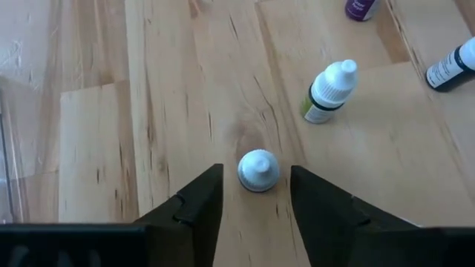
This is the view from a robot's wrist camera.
If the picture were mirrored top-to-bottom, would the small bottle located at (335,81) then sit nearer the top edge than the white cap located at (257,167)?
no
To tow the small bottle located at (335,81) toward the nearer side edge of the picture, do you pull it right?
yes
Which side of the small bottle located at (335,81), left or right as the camera sees it, would you poke so that it slides closer to the white cap located at (257,167)?
right
